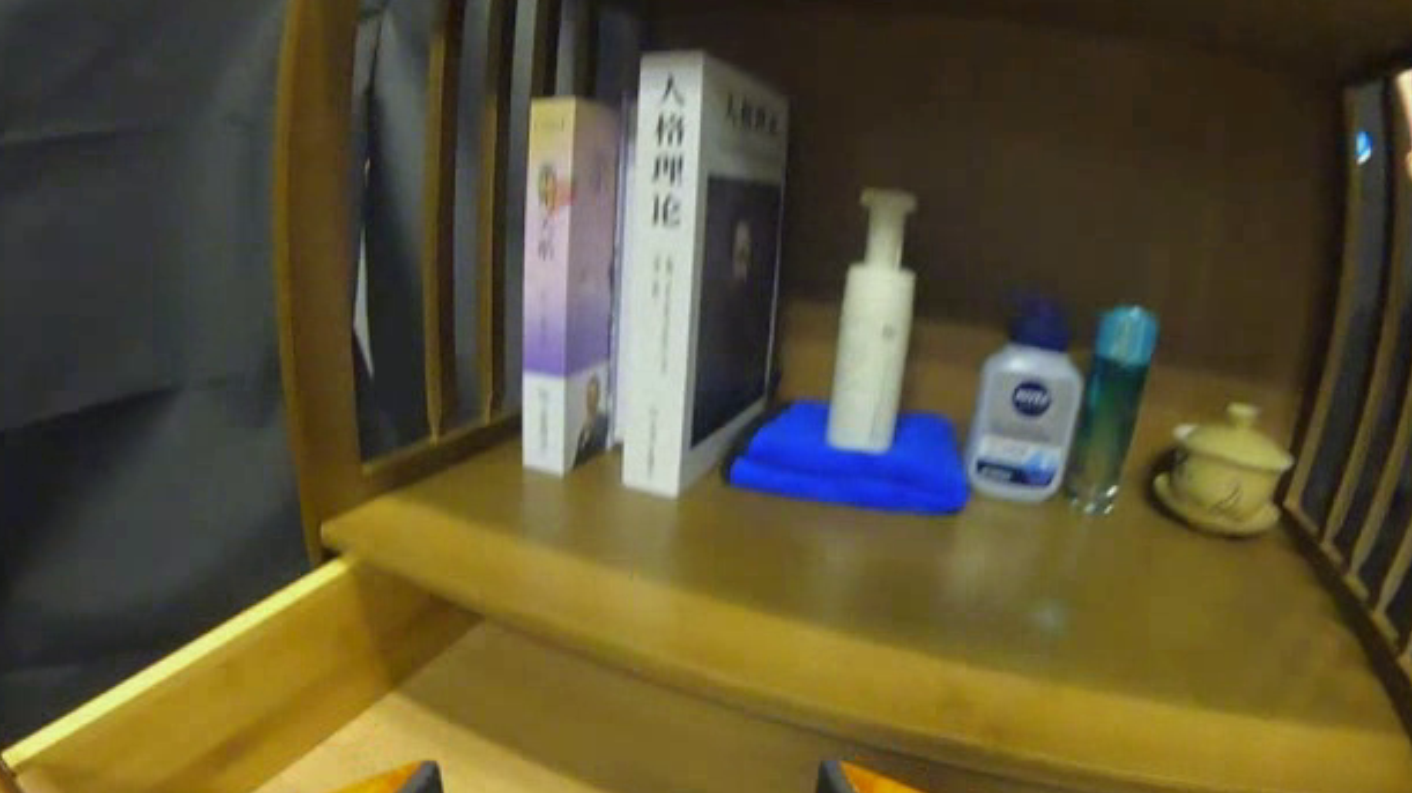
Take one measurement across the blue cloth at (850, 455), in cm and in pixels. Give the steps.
Real span ≈ 12.3 cm
Edge pixels: (745, 446), (959, 466)
Span in the image = √((959 − 745)² + (466 − 446)²) = 215 px
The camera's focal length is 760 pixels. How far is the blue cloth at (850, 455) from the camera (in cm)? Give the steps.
Depth = focal length × real span ÷ span in the image = 760 × 12.3 ÷ 215 = 43.5 cm
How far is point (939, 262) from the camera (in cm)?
48.6
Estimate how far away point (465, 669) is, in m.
0.42
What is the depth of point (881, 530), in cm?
38.0
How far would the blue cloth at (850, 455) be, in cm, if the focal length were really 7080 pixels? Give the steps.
Depth = focal length × real span ÷ span in the image = 7080 × 12.3 ÷ 215 = 405.0 cm
